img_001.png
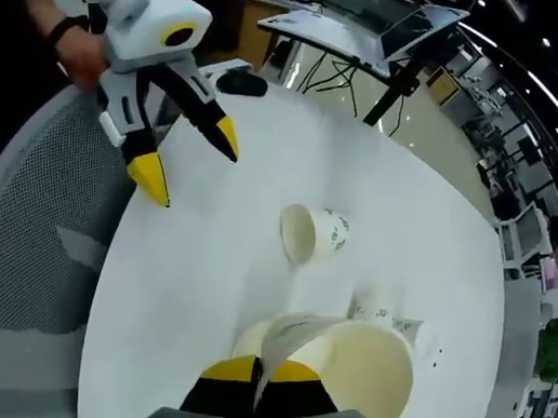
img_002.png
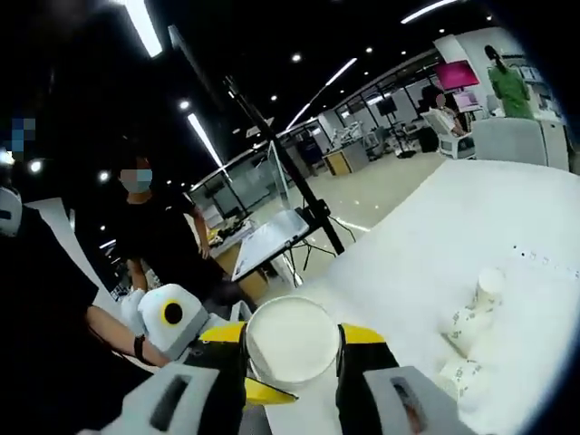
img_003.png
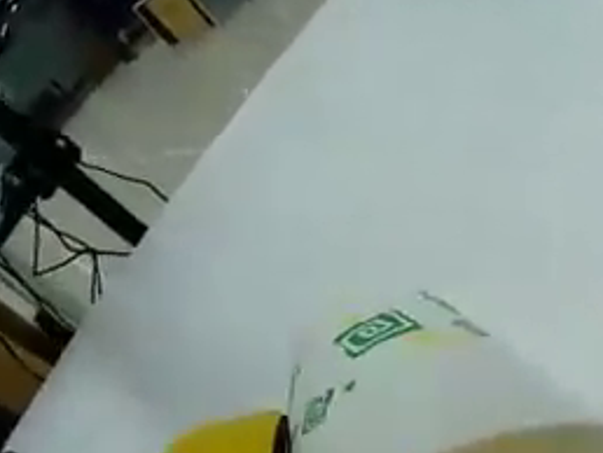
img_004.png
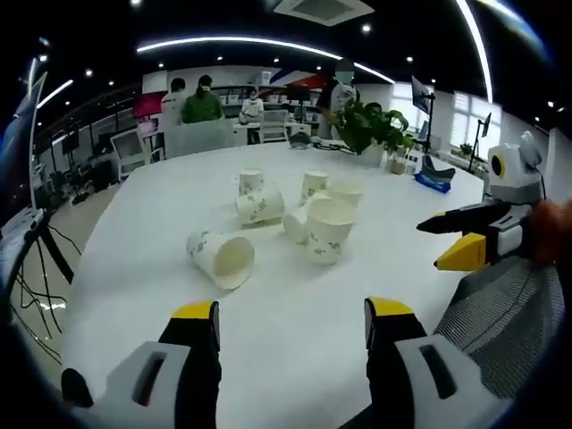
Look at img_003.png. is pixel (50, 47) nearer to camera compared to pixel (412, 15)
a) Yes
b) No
b) No
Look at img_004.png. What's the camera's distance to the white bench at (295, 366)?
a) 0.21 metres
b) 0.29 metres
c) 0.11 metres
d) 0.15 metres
d) 0.15 metres
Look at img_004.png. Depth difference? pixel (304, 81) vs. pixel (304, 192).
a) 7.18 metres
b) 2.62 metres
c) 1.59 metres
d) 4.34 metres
d) 4.34 metres
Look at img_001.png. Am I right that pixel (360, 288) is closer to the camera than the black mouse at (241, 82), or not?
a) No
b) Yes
b) Yes
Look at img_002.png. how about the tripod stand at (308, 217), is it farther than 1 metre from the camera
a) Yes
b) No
b) No
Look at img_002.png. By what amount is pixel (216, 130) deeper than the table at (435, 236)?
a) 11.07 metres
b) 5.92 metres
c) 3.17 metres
c) 3.17 metres
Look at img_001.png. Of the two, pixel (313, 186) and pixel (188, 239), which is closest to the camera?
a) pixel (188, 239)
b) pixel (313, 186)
a) pixel (188, 239)
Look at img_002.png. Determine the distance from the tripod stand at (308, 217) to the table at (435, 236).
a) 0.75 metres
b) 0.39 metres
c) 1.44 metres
b) 0.39 metres
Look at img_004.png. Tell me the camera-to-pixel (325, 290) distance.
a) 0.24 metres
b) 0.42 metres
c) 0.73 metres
a) 0.24 metres
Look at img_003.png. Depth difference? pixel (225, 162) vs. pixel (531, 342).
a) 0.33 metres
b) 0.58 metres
a) 0.33 metres
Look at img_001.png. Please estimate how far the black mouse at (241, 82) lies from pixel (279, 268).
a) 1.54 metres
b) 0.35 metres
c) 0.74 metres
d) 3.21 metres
b) 0.35 metres
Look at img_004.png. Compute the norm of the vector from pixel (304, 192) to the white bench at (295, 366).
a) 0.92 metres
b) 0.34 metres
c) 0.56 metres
b) 0.34 metres
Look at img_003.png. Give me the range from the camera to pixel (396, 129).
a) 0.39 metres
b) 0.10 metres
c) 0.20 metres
a) 0.39 metres
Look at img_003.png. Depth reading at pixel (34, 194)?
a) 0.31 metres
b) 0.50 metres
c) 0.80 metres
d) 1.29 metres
b) 0.50 metres
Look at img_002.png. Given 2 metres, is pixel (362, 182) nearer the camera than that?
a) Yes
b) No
b) No
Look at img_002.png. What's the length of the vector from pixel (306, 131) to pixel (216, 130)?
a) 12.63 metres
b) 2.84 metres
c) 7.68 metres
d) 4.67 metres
b) 2.84 metres
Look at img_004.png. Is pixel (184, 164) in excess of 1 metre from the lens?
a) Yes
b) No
b) No
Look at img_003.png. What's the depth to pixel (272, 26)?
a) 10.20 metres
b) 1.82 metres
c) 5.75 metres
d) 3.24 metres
d) 3.24 metres
